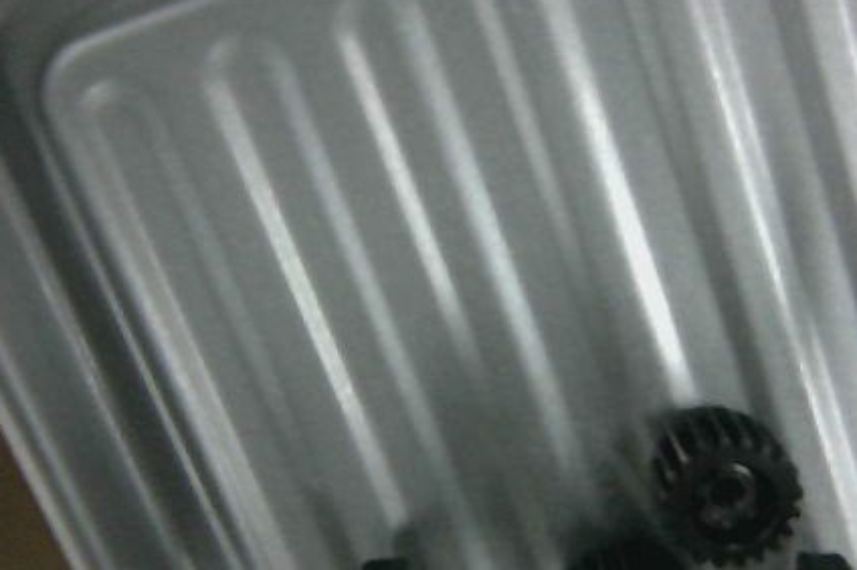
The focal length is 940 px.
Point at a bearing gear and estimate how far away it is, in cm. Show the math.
Location: (726, 484)
Edges: (708, 407), (746, 560)
Span in the image = sqrt((746 - 708)**2 + (560 - 407)**2) = 158 px
Real span ~ 2.3 cm
Distance = focal length * real span / span in the image = 940 * 2.3 / 158 = 13.7 cm
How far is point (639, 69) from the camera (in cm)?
13.4
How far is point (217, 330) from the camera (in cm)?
14.3
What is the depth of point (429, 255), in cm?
14.0
